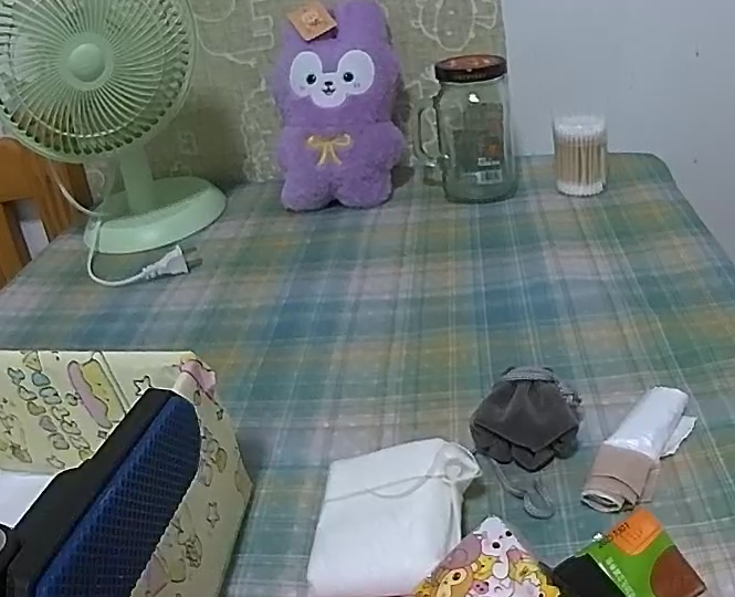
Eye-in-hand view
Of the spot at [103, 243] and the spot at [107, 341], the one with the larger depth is the spot at [103, 243].
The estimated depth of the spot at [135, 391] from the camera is 34 centimetres.
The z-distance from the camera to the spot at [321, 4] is 70 centimetres.
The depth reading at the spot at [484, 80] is 62 centimetres.
